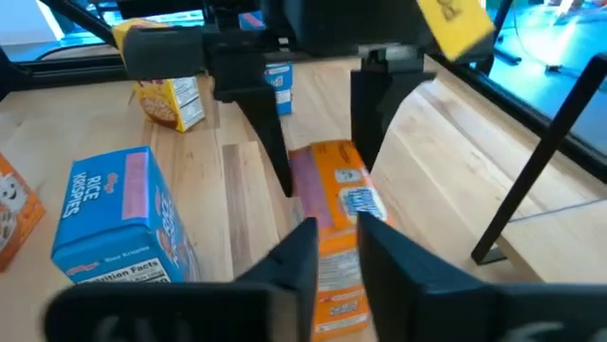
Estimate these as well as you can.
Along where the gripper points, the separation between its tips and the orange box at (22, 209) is 5.9 inches.
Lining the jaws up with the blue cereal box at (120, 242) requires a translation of 3.8 inches to the left and 0.9 inches down.
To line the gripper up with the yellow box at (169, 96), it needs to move 7.1 inches to the left.
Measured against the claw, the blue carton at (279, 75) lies left.
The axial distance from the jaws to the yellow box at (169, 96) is 11.2 inches.
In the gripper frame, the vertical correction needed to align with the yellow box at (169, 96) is 0.4 inches up.
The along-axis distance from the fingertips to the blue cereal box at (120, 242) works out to 0.9 inches.
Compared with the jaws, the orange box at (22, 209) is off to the left.
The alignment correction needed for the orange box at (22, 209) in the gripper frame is 10.7 inches to the left and 2.9 inches down.
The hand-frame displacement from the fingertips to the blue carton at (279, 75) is 2.0 inches to the left, 1.3 inches up and 12.5 inches forward.
